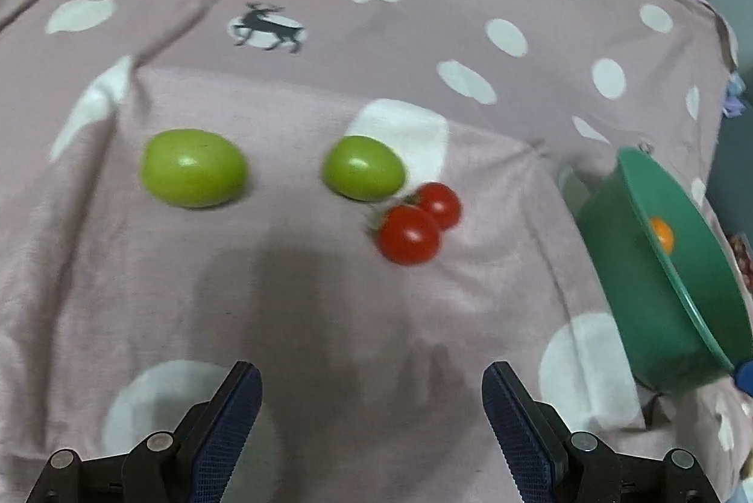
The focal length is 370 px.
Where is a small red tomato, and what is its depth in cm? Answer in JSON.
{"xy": [409, 235], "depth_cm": 17.5}
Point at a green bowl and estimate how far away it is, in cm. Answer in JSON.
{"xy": [677, 309], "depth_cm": 15.4}
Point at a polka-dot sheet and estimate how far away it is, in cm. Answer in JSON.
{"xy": [278, 4], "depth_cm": 29.5}
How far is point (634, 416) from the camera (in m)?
0.15
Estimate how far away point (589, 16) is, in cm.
43.4
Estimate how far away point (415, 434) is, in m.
0.15
